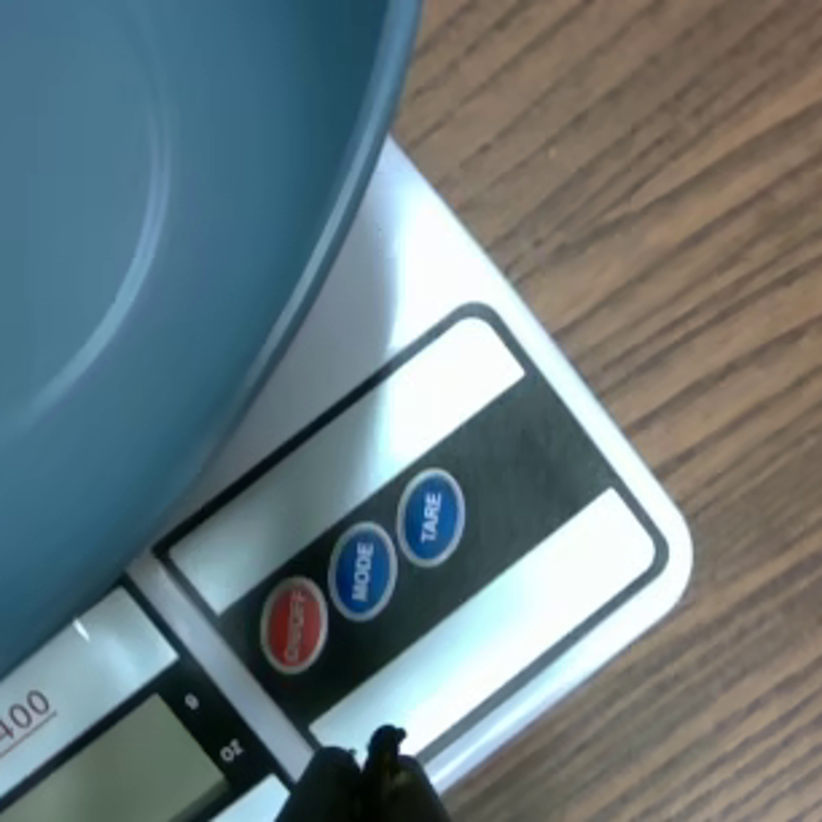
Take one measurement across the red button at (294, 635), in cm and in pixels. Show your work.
Actual span ≈ 1.5 cm
Edge pixels: (294, 578), (294, 672)
Span in the image = 672 - 578 = 94 px
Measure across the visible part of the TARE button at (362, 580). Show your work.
Actual span ≈ 1.5 cm
Edge pixels: (362, 525), (362, 619)
Span in the image = 619 - 525 = 94 px
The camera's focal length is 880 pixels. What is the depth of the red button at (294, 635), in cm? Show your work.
Depth = focal length · actual span / span in the image = 880 · 1.5 / 94 = 14.0 cm
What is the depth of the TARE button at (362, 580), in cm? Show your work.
Depth = focal length · actual span / span in the image = 880 · 1.5 / 94 = 14.0 cm
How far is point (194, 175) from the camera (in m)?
0.12
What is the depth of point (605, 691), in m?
0.16
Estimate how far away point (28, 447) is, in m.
0.12
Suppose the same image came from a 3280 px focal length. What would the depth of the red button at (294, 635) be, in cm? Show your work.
Depth = focal length · actual span / span in the image = 3280 · 1.5 / 94 = 52.3 cm
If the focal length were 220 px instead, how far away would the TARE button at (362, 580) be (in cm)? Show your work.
Depth = focal length · actual span / span in the image = 220 · 1.5 / 94 = 3.5 cm
